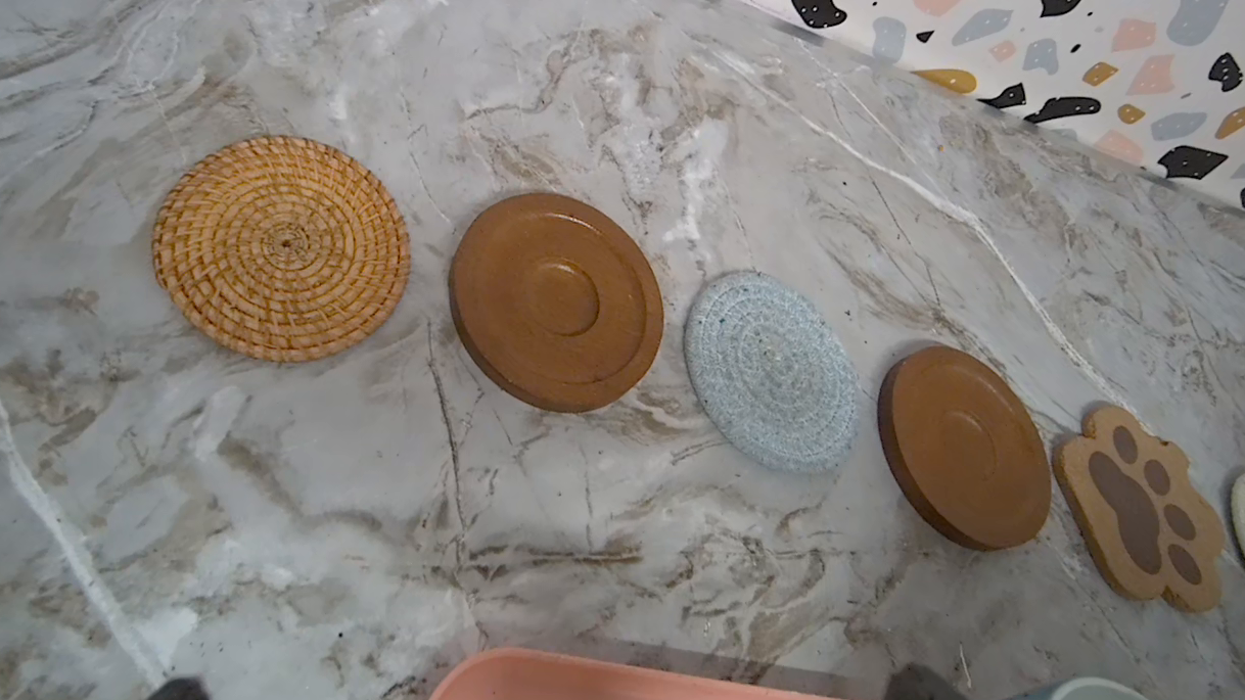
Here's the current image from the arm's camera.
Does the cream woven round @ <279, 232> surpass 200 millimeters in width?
No.
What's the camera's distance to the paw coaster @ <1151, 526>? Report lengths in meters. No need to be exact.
0.41 meters.
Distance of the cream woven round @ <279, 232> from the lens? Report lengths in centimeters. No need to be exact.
31 centimeters.
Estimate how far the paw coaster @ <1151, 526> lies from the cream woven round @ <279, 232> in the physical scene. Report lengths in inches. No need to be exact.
20 inches.
